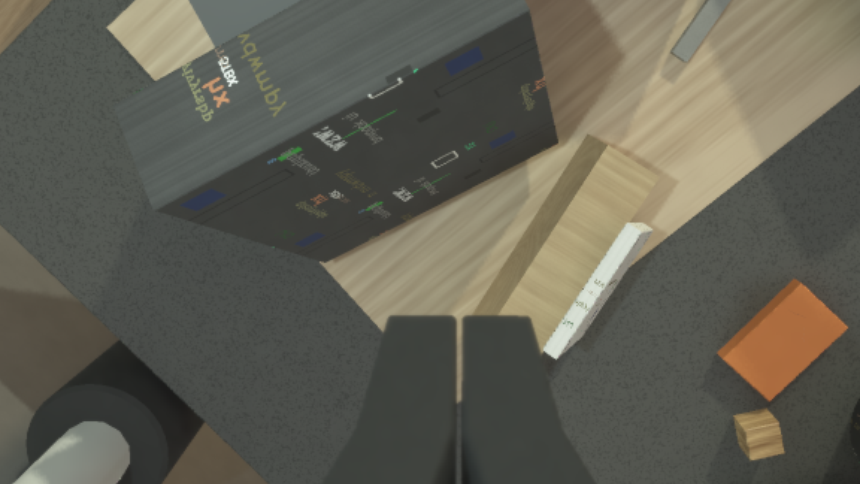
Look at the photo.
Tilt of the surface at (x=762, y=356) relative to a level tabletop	0°
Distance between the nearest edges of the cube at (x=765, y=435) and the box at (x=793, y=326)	0.9 cm
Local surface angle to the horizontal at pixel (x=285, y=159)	67°
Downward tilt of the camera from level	77°
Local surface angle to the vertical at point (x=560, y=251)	90°
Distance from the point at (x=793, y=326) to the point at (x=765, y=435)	7.0 cm
